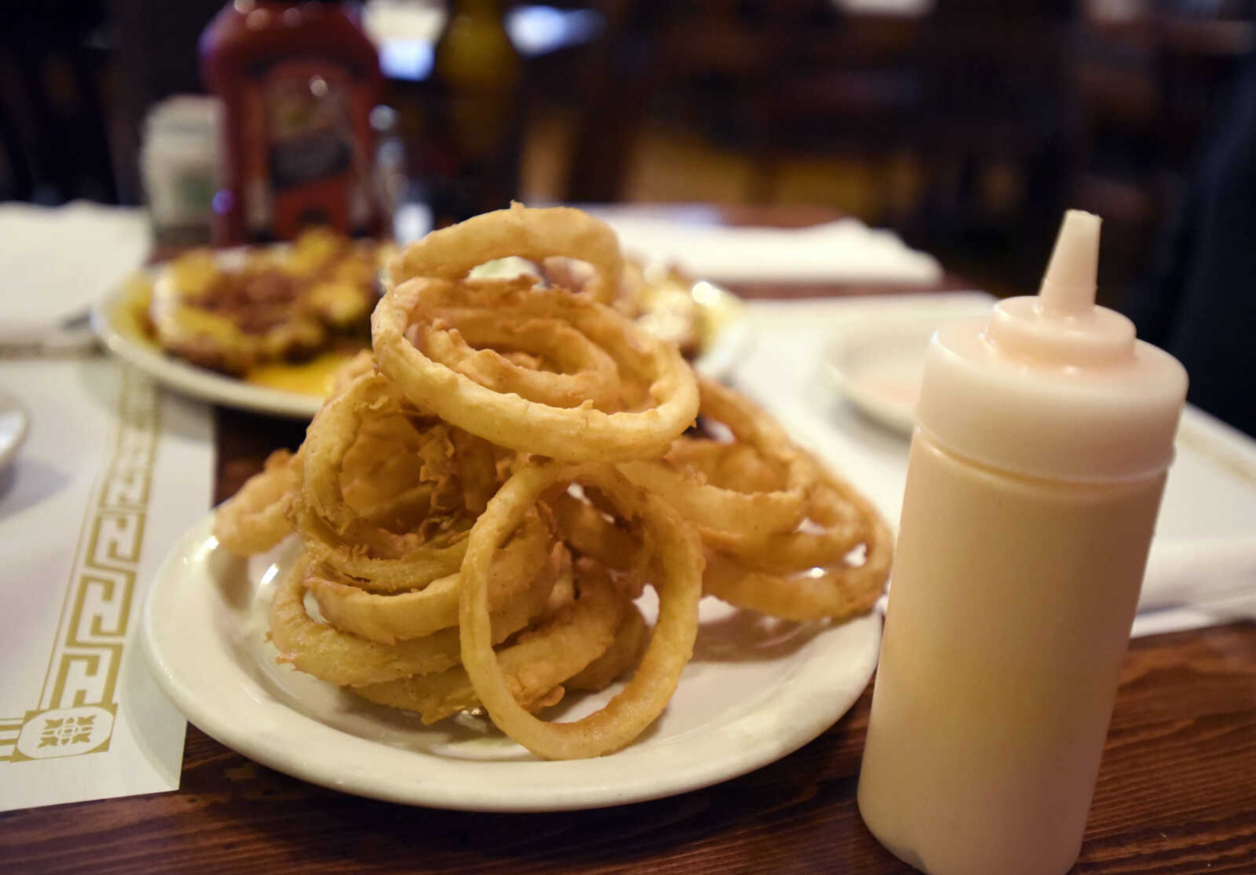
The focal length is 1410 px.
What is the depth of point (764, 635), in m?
0.460
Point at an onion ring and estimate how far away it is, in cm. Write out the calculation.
Pixel: (535, 415)
Edge pixels: (372, 337), (693, 415)
Apparent size = √((693 − 372)² + (415 − 337)²) = 330 px
Real size ≈ 9.0 cm
Depth = focal length × real size ÷ apparent size = 1410 × 9.0 ÷ 330 = 38.5 cm
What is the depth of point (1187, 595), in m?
0.516
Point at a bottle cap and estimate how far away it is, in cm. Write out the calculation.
Pixel: (1054, 379)
Edge pixels: (926, 368), (1185, 391)
Apparent size = √((1185 − 926)² + (391 − 368)²) = 260 px
Real size ≈ 6.2 cm
Depth = focal length × real size ÷ apparent size = 1410 × 6.2 ÷ 260 = 33.6 cm
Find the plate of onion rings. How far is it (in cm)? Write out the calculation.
Pixel: (523, 557)
Edge pixels: (151, 587), (889, 532)
Apparent size = √((889 − 151)² + (587 − 532)²) = 740 px
Real size ≈ 21.7 cm
Depth = focal length × real size ÷ apparent size = 1410 × 21.7 ÷ 740 = 41.3 cm
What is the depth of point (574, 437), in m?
0.378
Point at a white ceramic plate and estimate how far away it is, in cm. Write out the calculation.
Pixel: (466, 755)
Edge pixels: (155, 674), (828, 724)
Apparent size = √((828 − 155)² + (724 − 674)²) = 675 px
Real size ≈ 19.1 cm
Depth = focal length × real size ÷ apparent size = 1410 × 19.1 ÷ 675 = 39.9 cm
